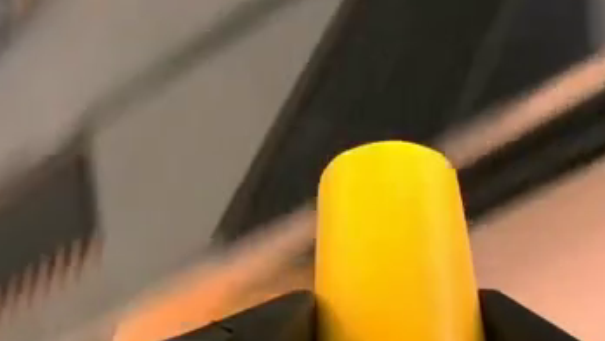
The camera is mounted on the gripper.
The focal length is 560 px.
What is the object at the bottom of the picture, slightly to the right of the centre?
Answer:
A smooth yellow object with a rounded top
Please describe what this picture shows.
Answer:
The picture shows a smooth yellow object in sharp focus between dark parts at the bottom edge, against a heavily blurred background of grey, black and orange-pink areas.
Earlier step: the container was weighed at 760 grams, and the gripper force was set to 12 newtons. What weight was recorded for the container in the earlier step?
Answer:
The recorded weight of the container was 760 grams.
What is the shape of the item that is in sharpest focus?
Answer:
It is roughly a column with a rounded top that widens slightly towards the bottom.
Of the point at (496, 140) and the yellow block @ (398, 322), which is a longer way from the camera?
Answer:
point at (496, 140)
